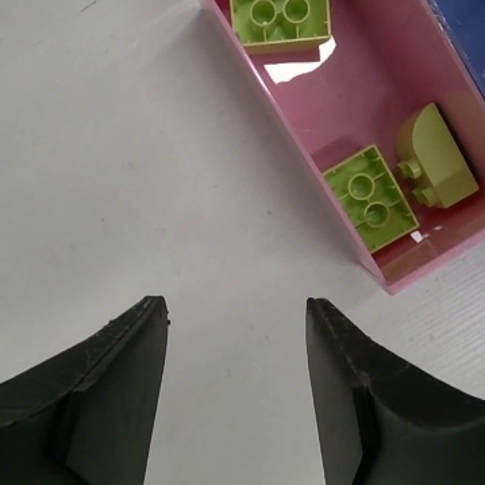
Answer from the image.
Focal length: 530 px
Is the pink bin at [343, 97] leftward or rightward of the gripper? Tell me briefly.
Answer: Looks like right.
Is the yellow lego at [432, 162] leftward or rightward of the gripper? Tell me briefly.
Answer: Looks like right.
How far should I advance the hand so its fingertips are level with the yellow lego at [432, 162], in centimetres? Tell me briefly.
Answer: 10.8 cm or so.
